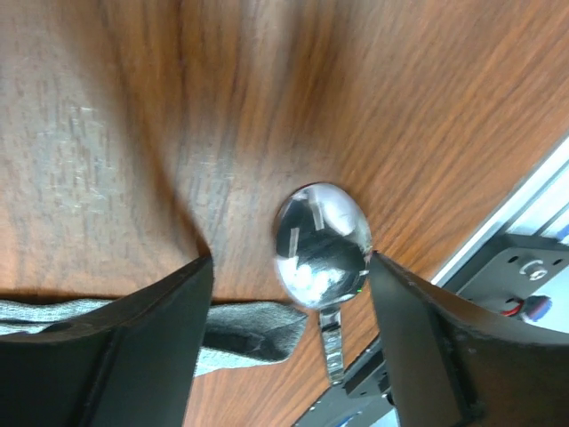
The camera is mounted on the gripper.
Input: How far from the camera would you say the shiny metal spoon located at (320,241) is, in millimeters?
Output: Somewhere near 139 mm.
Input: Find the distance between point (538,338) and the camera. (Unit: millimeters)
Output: Looks like 64 mm.
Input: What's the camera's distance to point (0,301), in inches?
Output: About 5 in from the camera.
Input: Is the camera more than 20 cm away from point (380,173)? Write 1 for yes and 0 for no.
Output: 0
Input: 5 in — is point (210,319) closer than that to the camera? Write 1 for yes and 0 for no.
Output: 0
